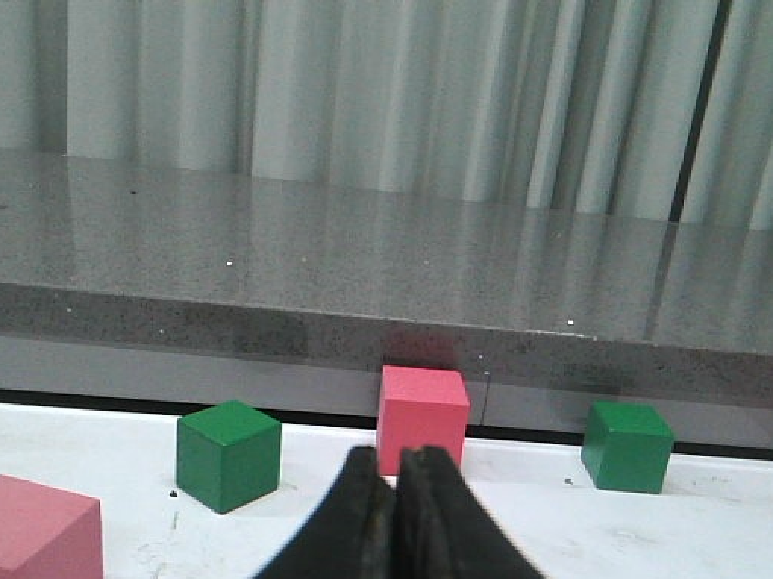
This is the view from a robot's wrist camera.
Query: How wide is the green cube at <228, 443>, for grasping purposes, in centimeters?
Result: 6.3 centimeters.
